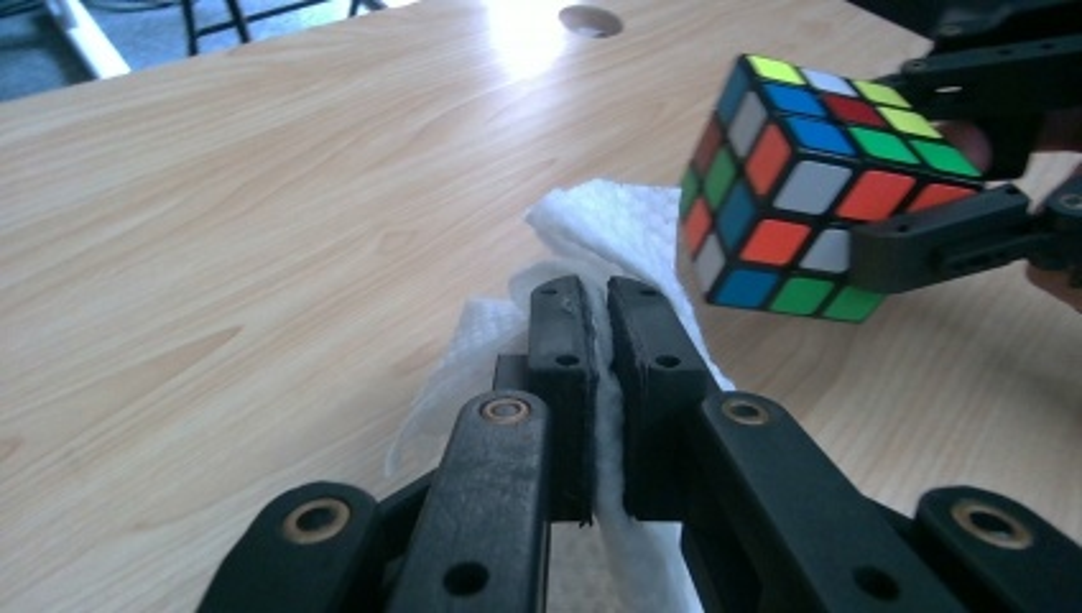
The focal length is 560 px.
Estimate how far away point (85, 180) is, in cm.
25.0
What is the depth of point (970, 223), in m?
0.139
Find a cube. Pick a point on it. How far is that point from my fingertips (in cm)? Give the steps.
Where the fingertips would meet: at (588, 343), depth ~ 11.4 cm
Cube: at (820, 159), depth ~ 13.4 cm
Ahead = object depth - fingertip depth = 13.4 - 11.4 = 2.0 cm
Right of the fingertips ~ 5.8 cm
Down from the fingertips ~ -4.3 cm
Straight-line distance = sqrt(ahead**2 + right**2 + down**2) = sqrt(2.0**2 + 5.8**2 + (-4.3)**2) = 7.5 cm
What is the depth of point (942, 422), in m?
0.227
